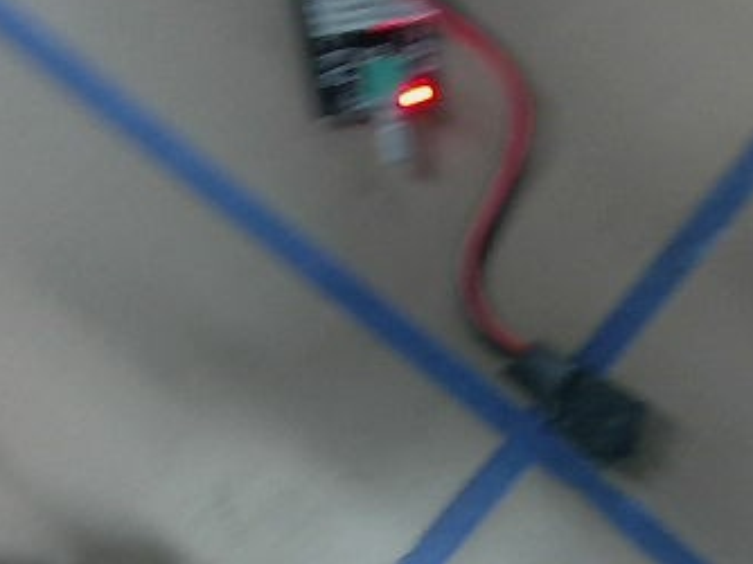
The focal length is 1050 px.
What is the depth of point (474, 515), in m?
0.29
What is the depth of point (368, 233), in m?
0.29
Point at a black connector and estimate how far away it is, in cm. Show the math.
Pixel: (598, 416)
Edges: (514, 361), (639, 445)
Apparent size = √((639 - 514)² + (445 - 361)²) = 151 px
True size ≈ 4.1 cm
Distance from the camera = focal length · true size / apparent size = 1050 · 4.1 / 151 = 28.5 cm
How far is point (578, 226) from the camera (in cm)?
28.6
